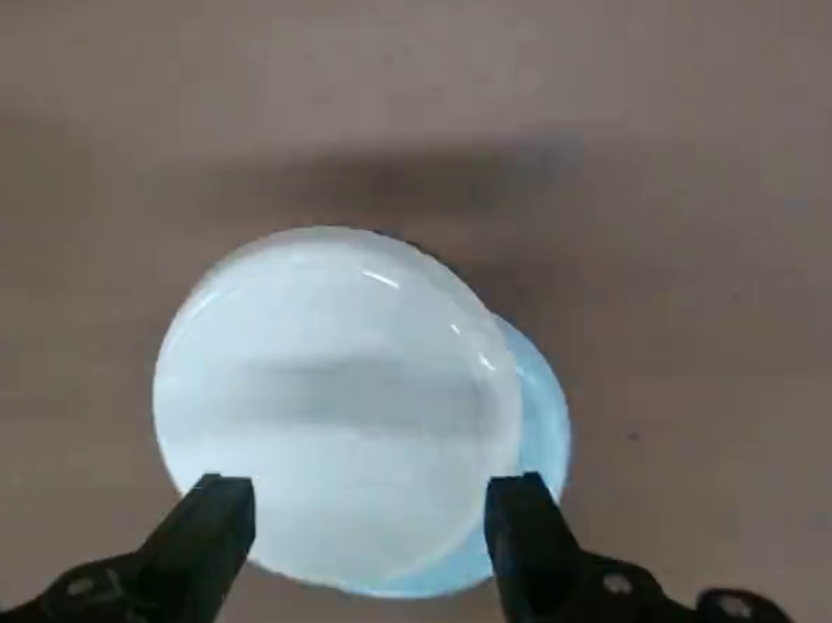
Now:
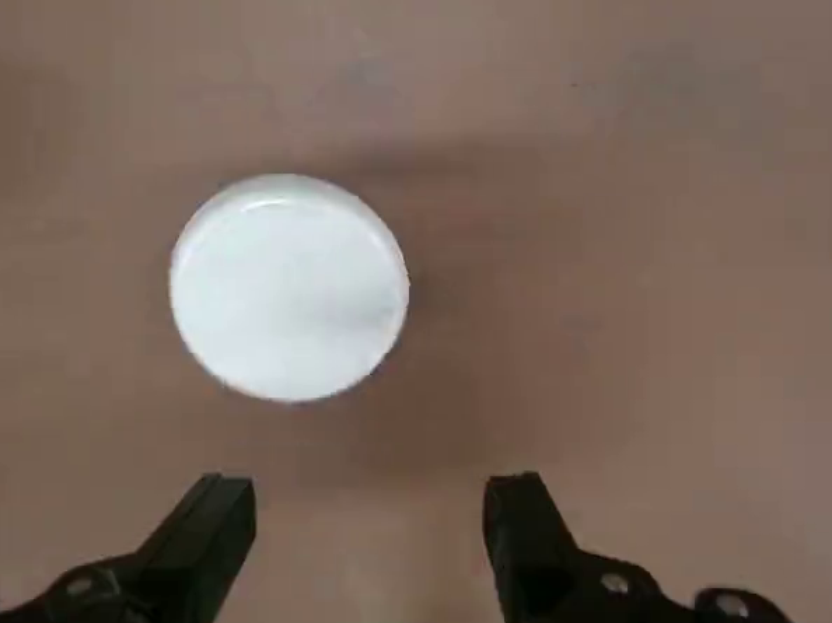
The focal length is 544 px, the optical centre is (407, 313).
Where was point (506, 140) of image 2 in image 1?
[738, 260]
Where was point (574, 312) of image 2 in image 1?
[798, 501]
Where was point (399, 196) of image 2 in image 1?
[567, 329]
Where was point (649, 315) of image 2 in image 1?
out of view
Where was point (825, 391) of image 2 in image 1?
out of view
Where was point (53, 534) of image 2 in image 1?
out of view
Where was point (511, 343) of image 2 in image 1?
[697, 534]
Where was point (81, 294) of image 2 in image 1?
[108, 428]
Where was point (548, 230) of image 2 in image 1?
[779, 387]
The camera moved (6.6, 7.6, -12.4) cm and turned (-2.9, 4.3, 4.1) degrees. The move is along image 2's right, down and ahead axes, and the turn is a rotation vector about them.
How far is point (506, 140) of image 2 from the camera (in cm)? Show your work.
Match in image 1: (738, 260)
Lens distortion: small
With the camera's turn undone = (738, 260) rotated by (2.9, -4.3, -4.1) degrees = (681, 213)
Disparity in x = 681 - 506 = 175 px
Pixels from centre = 681 - 407 = 274 px
Depth = (focal length · move right - pixels from centre · move ahead) / disparity = (544 · 6.6 - 274 · (-12.4)) / 175 = (3590.4 - (-3397.6)) / 175 = 6988 / 175 = 39.9 cm
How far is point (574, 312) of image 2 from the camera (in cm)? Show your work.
Match in image 1: (798, 501)
Lens distortion: small
With the camera's turn undone = (798, 501) rotated by (2.9, -4.3, -4.1) degrees = (745, 437)
Disparity in x = 745 - 574 = 171 px
Pixels from centre = 745 - 407 = 338 px
Depth = (focal length · move right - pixels from centre · move ahead) / disparity = (544 · 6.6 - 338 · (-12.4)) / 171 = (3590.4 - (-4191.2)) / 171 = 7781.6 / 171 = 45.5 cm
